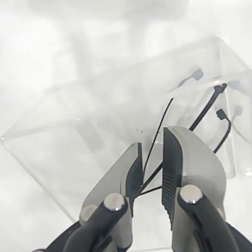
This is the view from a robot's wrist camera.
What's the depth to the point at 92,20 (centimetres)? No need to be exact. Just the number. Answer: 10
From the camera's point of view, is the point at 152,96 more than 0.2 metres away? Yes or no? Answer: No.
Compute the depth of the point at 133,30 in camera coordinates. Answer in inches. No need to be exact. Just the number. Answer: 4
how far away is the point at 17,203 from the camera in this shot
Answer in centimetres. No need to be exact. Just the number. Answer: 18
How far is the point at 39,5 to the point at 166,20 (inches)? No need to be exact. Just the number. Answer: 2
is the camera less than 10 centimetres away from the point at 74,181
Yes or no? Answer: No.
